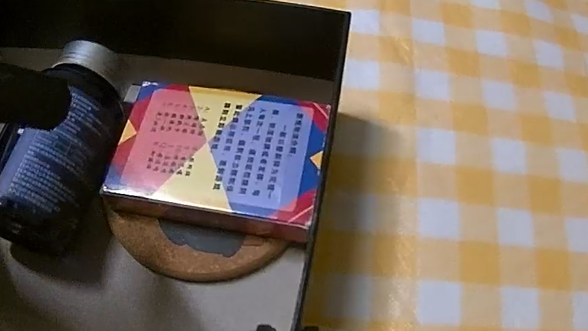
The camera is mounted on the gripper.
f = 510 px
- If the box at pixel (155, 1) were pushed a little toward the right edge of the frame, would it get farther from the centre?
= no
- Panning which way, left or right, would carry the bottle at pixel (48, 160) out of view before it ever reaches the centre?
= right
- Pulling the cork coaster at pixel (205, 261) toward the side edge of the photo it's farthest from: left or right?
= right
